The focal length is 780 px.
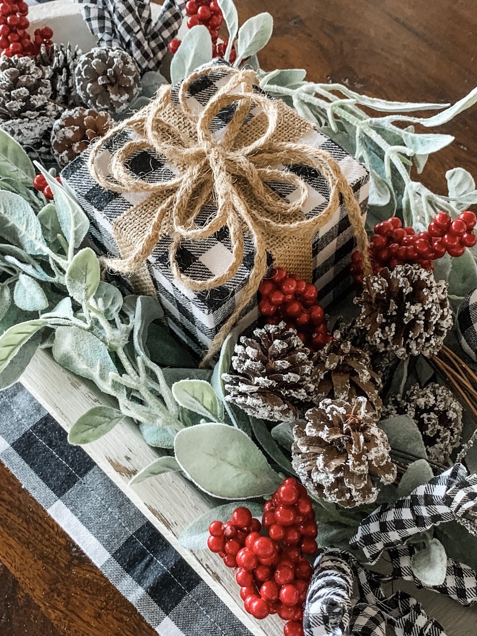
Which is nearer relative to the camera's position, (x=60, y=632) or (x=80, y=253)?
(x=80, y=253)

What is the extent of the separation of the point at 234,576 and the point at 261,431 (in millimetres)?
73

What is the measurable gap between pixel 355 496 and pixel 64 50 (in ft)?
1.20

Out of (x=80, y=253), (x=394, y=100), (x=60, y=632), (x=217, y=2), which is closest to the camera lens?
(x=80, y=253)

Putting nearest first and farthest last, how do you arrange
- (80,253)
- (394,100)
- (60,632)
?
(80,253), (60,632), (394,100)

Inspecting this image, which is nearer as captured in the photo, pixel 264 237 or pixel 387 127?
pixel 264 237

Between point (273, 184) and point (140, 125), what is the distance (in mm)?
83

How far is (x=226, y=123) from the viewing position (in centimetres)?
45

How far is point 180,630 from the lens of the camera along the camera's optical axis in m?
0.47

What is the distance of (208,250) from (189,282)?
2 cm

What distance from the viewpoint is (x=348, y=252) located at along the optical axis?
1.47 ft

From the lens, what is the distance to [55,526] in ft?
1.65

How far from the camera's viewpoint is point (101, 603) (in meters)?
0.48

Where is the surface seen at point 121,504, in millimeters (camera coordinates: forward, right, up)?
(511, -77, -122)

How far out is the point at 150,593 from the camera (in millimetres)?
482

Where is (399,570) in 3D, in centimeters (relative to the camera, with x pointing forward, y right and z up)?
(38, 8, -12)

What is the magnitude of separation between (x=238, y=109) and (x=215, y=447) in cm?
19

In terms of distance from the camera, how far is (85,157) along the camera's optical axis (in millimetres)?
438

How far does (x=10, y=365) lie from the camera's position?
0.42 m

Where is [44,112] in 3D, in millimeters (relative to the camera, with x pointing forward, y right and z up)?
(502, -126, 133)

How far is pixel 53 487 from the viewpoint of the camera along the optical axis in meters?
0.52

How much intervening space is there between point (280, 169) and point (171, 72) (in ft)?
0.51
